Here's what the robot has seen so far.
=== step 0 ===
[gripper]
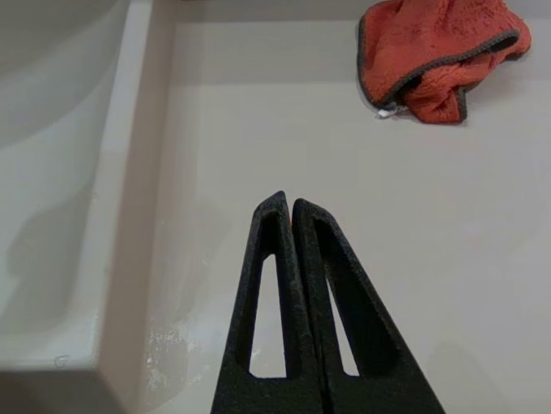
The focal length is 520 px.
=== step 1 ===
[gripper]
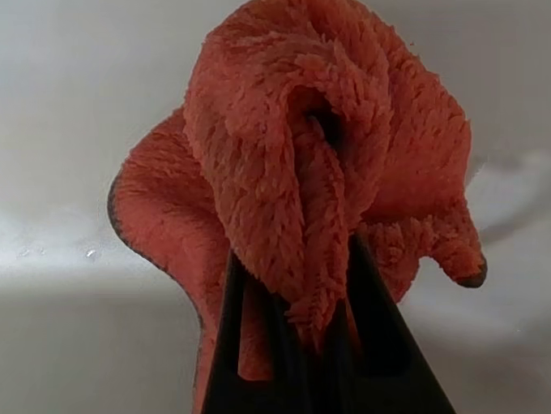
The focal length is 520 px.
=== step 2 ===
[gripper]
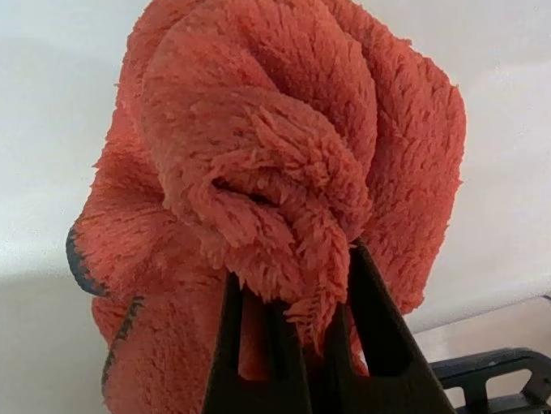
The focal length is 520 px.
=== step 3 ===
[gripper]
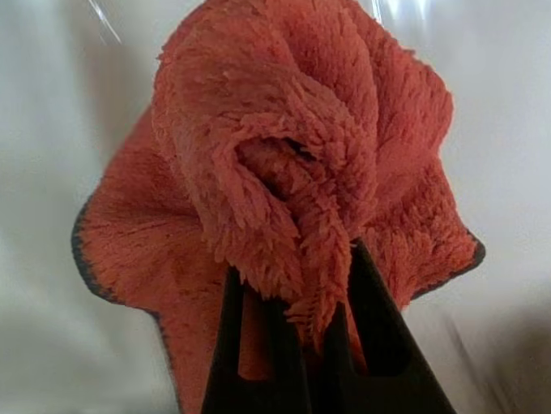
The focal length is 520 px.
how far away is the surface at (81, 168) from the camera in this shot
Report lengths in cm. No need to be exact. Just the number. 27
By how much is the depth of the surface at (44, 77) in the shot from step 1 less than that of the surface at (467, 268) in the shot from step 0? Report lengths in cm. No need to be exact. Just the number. 9
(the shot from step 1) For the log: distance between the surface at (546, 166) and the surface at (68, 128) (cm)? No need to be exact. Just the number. 17
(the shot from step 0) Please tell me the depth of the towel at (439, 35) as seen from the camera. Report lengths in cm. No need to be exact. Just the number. 35
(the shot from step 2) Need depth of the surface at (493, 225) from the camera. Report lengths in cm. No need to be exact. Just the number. 27
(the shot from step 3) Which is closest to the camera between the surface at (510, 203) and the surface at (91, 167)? surface at (91, 167)
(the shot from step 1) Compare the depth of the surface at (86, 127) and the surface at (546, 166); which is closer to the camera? surface at (546, 166)
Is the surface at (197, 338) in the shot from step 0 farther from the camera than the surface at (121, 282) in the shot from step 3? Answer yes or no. Yes
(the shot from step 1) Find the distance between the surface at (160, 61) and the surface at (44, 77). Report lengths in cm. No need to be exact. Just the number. 5
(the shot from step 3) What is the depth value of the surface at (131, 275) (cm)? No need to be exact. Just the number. 12
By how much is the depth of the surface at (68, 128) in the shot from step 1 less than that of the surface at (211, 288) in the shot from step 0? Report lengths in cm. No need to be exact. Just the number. 7
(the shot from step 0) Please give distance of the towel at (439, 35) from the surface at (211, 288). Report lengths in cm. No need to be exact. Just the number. 22
